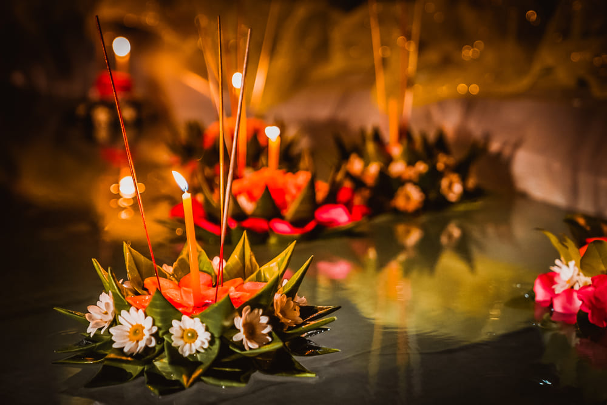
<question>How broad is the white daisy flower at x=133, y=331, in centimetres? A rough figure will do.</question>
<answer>3 cm</answer>
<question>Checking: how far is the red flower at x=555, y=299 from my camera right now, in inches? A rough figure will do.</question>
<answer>31 in</answer>
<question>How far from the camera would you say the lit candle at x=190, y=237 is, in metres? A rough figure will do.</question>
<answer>0.67 m</answer>
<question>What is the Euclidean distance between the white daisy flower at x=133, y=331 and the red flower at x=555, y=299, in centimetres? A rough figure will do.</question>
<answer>35 cm</answer>
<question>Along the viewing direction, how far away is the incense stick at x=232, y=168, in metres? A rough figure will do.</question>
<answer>0.65 m</answer>
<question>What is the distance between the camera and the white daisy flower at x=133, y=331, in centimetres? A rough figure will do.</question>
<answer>67 cm</answer>
